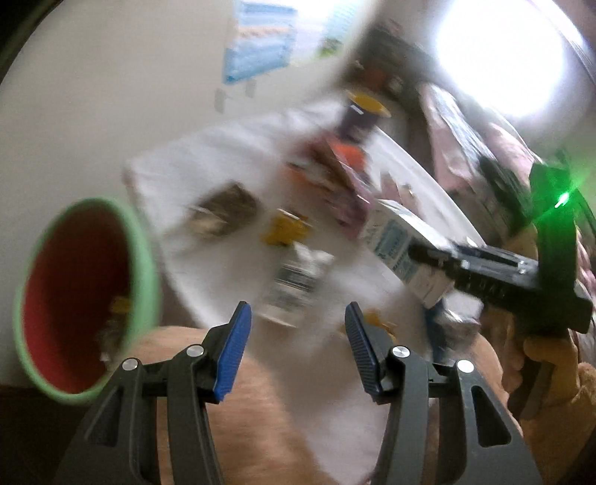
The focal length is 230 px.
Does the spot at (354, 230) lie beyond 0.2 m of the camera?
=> yes
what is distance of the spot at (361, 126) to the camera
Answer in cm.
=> 38.3
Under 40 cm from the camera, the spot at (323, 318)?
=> yes
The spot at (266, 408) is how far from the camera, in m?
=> 0.113
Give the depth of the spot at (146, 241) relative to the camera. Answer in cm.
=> 19.1
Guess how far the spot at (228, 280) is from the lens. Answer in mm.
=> 231
